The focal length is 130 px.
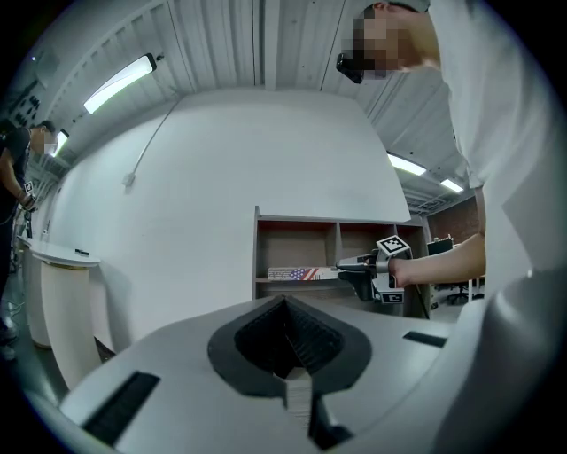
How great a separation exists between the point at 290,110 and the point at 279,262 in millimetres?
1223

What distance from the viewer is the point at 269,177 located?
0.71 metres

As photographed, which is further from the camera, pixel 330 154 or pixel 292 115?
pixel 292 115

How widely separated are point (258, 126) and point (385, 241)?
106.2cm

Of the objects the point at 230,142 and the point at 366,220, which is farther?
the point at 230,142

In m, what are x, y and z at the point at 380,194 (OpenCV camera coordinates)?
(0.620, -0.211, 0.742)

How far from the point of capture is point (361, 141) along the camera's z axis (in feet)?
2.90

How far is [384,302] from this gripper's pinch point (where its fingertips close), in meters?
0.29

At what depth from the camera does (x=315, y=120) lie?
3.003 feet

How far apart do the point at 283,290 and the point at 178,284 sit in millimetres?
514

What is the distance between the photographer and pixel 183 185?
67.4 centimetres

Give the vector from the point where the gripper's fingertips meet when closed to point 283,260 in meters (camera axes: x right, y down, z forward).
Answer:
(-0.014, 0.094, 0.473)

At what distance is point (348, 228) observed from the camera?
0.58 metres

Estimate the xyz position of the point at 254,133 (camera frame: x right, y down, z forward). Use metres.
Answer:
(-0.209, -0.664, 0.818)

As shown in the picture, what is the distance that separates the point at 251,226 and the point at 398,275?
584 mm

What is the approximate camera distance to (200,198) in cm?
65.7

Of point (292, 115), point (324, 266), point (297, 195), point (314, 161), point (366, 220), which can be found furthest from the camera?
point (292, 115)

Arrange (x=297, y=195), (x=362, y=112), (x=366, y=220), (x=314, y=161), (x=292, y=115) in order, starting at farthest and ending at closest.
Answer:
(x=362, y=112)
(x=292, y=115)
(x=314, y=161)
(x=297, y=195)
(x=366, y=220)

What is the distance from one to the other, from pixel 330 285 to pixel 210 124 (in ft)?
4.57

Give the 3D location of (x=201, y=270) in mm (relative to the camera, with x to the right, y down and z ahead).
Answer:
(-391, 202, 557)

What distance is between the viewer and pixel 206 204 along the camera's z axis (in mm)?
649

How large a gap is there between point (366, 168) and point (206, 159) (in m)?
1.07

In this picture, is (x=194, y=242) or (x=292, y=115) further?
(x=292, y=115)

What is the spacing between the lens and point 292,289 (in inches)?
21.40

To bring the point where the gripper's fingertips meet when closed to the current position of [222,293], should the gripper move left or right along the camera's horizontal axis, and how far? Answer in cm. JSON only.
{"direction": "left", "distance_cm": 28.5}

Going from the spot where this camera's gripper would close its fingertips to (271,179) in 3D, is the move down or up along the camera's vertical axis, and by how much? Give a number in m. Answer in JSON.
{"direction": "up", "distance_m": 0.317}

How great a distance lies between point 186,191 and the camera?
664 mm
